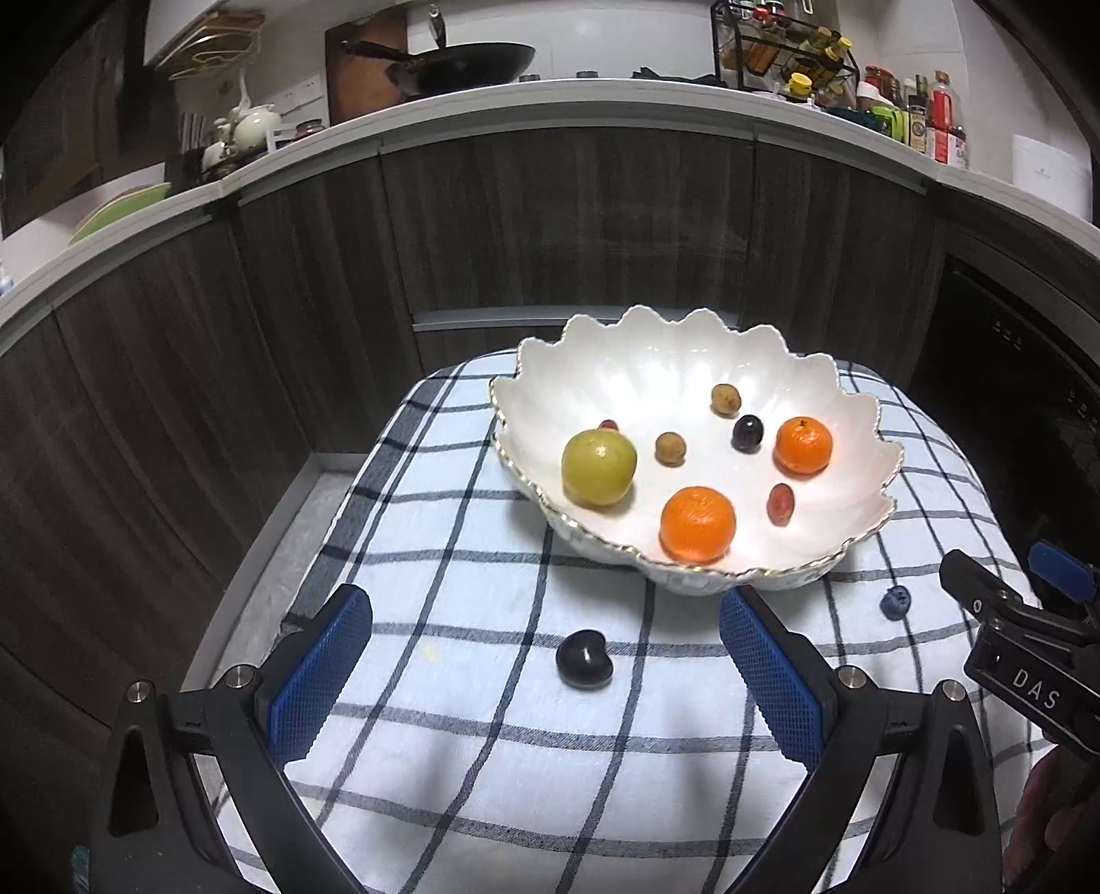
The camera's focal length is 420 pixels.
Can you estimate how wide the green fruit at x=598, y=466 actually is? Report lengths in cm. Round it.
4 centimeters
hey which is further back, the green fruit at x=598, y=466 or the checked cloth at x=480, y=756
The green fruit
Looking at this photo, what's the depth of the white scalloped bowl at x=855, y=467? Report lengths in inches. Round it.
9 inches
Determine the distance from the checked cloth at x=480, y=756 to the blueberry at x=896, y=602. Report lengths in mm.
254 millimeters
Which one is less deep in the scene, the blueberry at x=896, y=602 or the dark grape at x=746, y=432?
The blueberry
